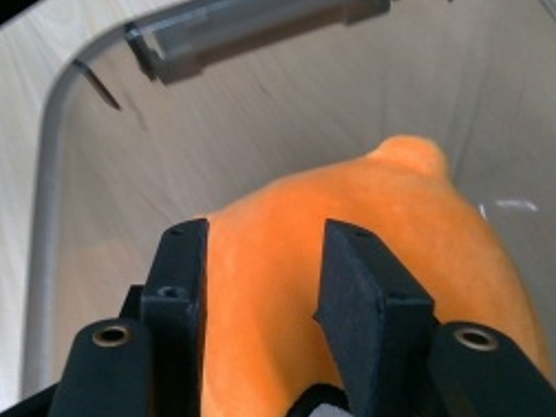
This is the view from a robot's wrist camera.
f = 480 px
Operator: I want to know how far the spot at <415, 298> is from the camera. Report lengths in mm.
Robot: About 75 millimetres.
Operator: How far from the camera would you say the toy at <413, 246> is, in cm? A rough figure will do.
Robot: Maybe 14 centimetres.
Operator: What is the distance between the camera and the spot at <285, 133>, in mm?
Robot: 295 millimetres, roughly.
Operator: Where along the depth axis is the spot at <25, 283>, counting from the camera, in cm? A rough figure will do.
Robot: 28 centimetres, roughly.
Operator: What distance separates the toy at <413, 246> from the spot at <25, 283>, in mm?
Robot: About 248 millimetres.
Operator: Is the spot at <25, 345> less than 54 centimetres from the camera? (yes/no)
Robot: Yes.
